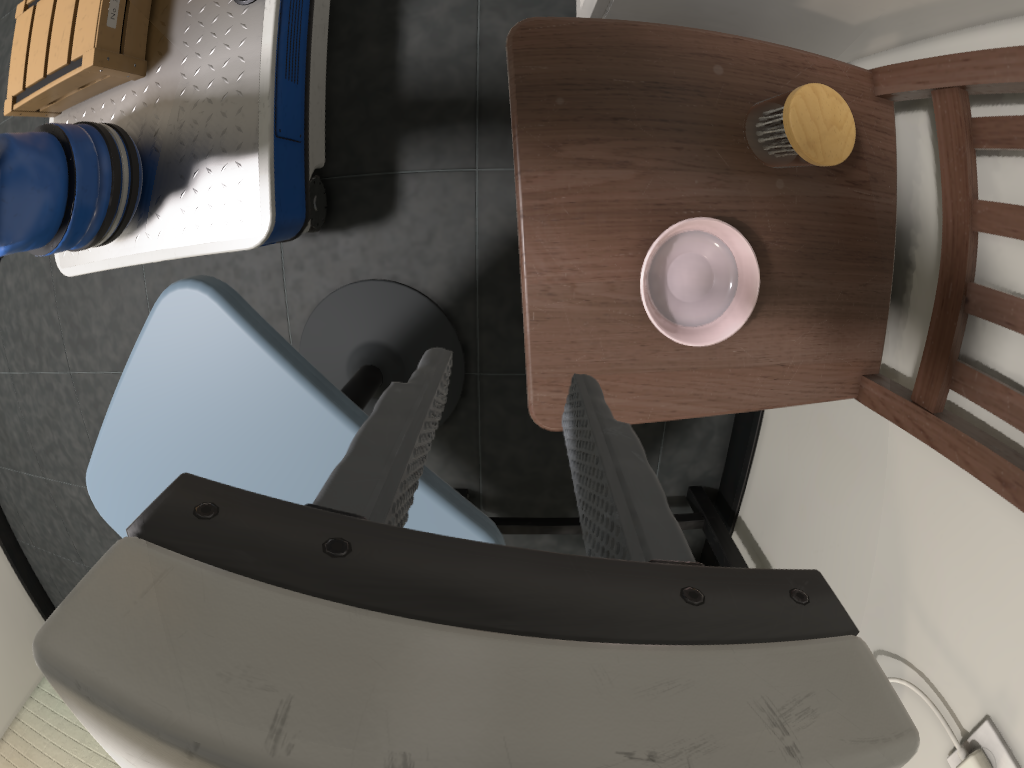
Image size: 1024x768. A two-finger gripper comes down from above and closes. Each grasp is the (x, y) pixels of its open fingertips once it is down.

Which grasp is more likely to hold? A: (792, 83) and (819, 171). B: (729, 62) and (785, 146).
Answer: A

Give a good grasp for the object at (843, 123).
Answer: [[790, 80], [818, 175]]

